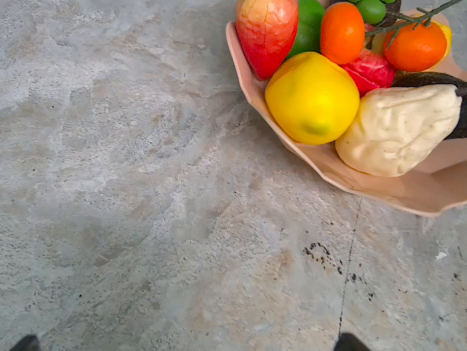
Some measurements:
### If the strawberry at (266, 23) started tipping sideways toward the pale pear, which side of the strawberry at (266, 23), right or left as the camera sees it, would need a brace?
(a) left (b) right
(b)

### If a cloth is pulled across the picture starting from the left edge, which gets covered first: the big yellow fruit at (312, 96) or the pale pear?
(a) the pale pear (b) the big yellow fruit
(b)

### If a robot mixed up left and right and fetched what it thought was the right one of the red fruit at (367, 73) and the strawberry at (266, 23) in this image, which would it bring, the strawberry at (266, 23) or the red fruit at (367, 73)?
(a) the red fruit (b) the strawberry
(b)

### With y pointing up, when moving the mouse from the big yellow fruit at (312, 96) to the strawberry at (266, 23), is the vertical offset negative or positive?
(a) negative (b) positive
(b)

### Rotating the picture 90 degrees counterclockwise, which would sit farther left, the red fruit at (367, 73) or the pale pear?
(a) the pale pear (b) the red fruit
(b)

